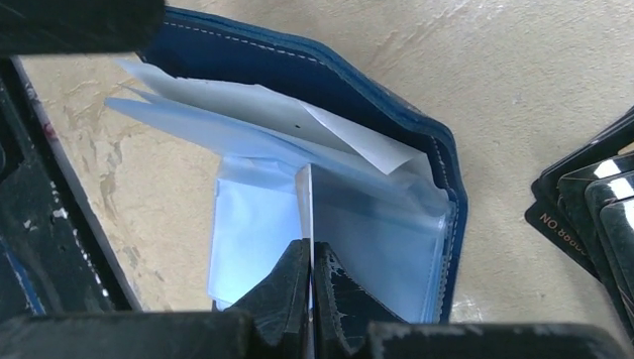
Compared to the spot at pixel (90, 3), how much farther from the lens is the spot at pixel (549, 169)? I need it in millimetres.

62 mm.

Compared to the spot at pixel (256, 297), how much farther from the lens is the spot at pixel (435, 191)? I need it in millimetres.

59 mm.

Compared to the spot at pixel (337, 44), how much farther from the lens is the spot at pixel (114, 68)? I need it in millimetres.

52 mm.

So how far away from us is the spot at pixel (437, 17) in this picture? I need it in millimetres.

147 mm.

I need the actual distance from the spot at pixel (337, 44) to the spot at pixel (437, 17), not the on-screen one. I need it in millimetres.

37 mm.

